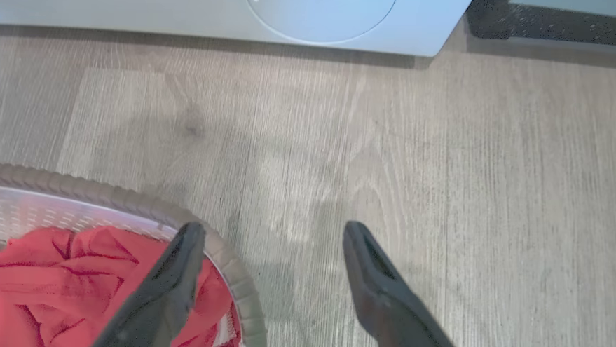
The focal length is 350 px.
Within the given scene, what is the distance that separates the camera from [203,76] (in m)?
0.338

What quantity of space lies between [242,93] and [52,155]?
0.641 ft

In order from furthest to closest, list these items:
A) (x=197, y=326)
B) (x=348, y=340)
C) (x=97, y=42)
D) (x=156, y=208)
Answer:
(x=97, y=42) → (x=348, y=340) → (x=197, y=326) → (x=156, y=208)

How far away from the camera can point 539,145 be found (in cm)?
34.0

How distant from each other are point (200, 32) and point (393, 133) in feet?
0.653

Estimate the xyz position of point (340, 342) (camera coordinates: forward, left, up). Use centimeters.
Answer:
(28.4, -2.6, -13.7)

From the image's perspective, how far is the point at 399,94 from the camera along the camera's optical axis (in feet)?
1.129

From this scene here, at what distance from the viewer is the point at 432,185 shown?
32.4cm

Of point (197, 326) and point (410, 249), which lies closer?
point (197, 326)

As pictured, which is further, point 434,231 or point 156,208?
point 434,231

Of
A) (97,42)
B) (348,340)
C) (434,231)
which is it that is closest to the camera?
(348,340)

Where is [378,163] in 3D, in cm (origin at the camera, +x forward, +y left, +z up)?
(32.6, -6.3, 0.9)

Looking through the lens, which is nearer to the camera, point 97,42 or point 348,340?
point 348,340

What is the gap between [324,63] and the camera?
13.68 inches

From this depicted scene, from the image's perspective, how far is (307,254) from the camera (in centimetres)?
30.1

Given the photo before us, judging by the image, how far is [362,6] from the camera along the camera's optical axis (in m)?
0.261

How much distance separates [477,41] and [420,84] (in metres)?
0.077

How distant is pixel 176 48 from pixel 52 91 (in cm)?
13.6

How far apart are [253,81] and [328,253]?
17.8 cm

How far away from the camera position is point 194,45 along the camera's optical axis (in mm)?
346

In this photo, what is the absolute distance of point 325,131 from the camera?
1.084 feet

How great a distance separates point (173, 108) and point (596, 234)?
15.68 inches

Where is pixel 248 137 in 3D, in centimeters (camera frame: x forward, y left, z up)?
(32.4, 5.7, 3.4)
